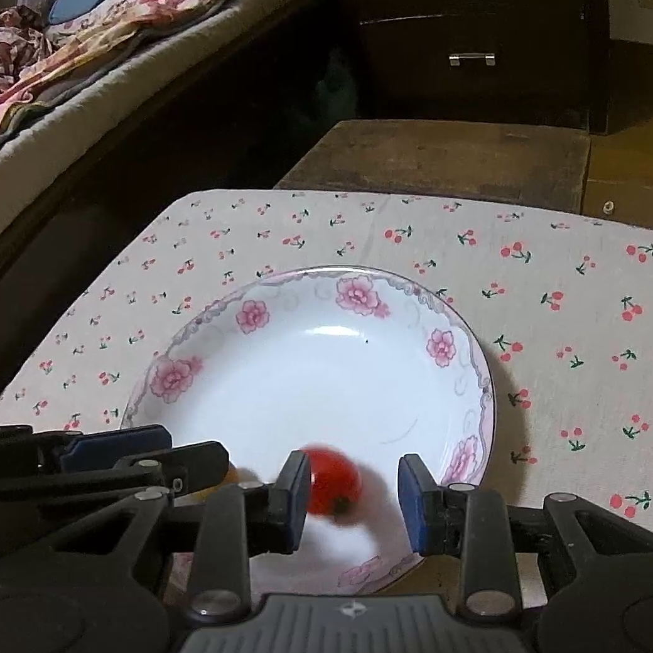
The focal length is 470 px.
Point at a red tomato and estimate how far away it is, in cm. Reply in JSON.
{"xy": [335, 487], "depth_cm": 19.6}
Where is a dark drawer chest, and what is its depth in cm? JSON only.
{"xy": [478, 19], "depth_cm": 70.1}
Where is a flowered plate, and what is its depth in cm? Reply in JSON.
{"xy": [356, 362], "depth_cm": 24.8}
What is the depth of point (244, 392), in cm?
25.4
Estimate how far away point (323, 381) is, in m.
0.247
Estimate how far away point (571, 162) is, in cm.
34.7
